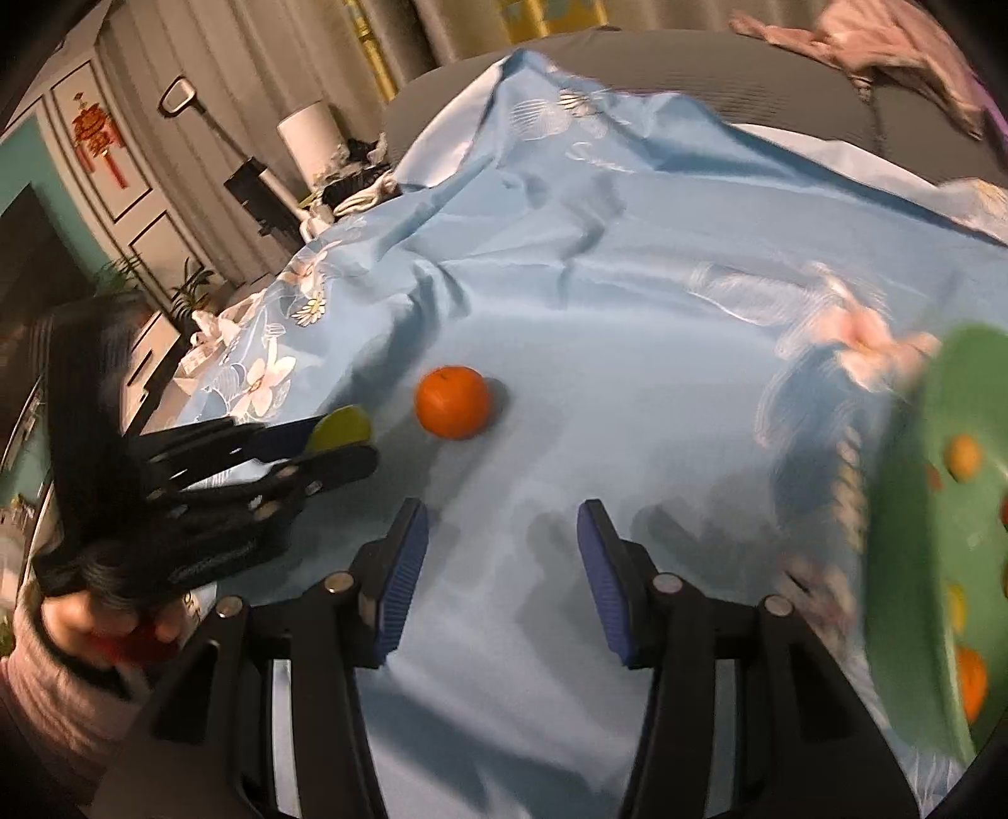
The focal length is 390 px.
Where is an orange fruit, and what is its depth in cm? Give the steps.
Location: (453, 405)
Endpoints: (414, 402), (491, 402)
Span in pixels = 491 - 414 = 77 px
Real span ≈ 4.2 cm
Distance from the camera = focal length · real span / span in pixels = 390 · 4.2 / 77 = 21.3 cm
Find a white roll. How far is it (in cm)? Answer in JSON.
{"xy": [313, 137], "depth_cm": 81.1}
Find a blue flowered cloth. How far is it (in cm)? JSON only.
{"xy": [698, 322], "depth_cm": 20.7}
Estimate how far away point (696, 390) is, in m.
0.191
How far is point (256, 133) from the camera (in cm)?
94.4
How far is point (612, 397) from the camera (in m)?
0.205
